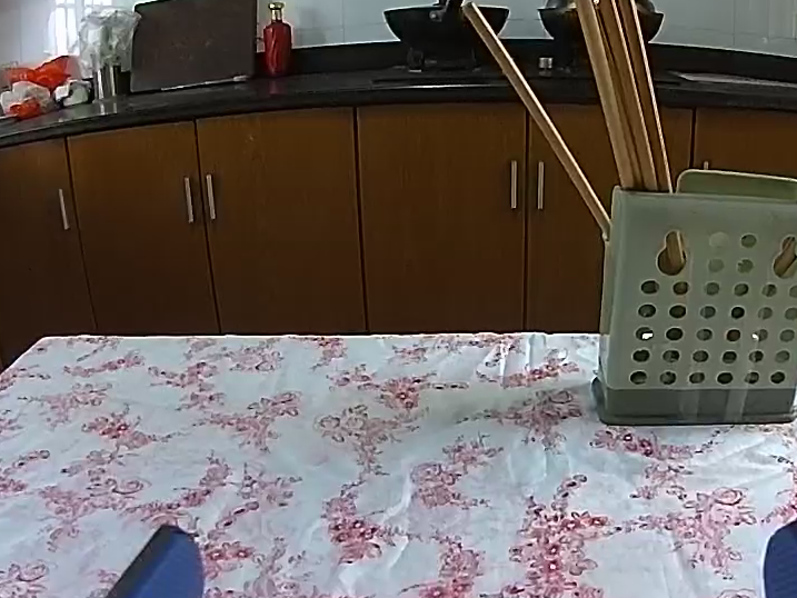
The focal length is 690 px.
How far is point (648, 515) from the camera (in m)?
0.330
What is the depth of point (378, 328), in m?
1.653
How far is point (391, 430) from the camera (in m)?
0.406
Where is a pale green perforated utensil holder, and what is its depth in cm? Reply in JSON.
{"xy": [703, 344], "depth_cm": 39.0}
